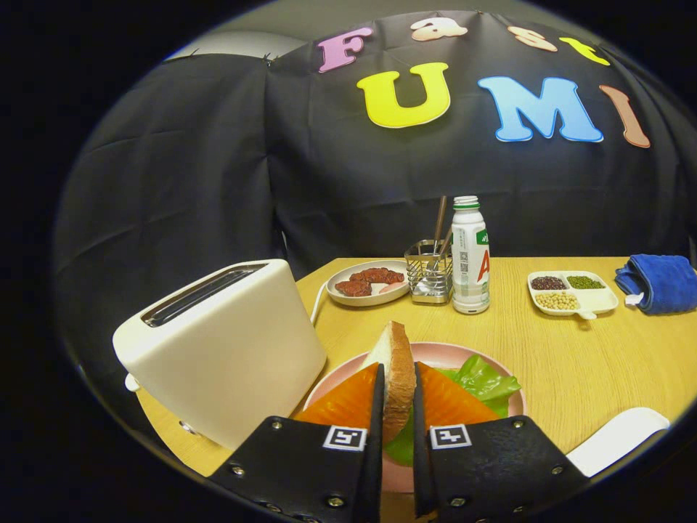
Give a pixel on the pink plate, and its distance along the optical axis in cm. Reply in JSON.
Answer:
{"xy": [437, 354], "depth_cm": 25.0}

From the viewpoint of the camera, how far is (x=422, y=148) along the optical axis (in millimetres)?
605

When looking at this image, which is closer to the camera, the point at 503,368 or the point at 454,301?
the point at 503,368

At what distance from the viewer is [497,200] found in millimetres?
552

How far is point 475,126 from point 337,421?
770mm

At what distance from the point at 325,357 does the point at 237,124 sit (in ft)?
3.32

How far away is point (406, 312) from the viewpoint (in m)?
0.41

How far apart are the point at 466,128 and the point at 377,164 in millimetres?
305

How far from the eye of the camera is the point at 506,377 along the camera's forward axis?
0.16 metres

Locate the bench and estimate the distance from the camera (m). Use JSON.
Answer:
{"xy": [583, 355], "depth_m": 0.158}

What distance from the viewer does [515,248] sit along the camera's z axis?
22.42 inches

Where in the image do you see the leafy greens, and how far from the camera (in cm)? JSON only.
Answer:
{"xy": [483, 378], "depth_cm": 16.9}

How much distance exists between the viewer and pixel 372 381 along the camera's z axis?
0.11 m

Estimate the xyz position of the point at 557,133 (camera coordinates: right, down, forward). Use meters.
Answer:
(0.561, -0.451, 0.377)

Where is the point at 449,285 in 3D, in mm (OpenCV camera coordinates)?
(181, 51, 401)

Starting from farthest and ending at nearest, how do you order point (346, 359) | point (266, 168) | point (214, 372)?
point (266, 168) → point (346, 359) → point (214, 372)

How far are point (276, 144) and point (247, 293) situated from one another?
892 millimetres

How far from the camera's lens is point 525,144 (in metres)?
0.45

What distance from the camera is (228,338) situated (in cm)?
17.3

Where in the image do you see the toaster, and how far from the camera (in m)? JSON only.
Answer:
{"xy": [220, 349], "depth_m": 0.163}

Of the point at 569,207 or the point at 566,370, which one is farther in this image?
the point at 569,207
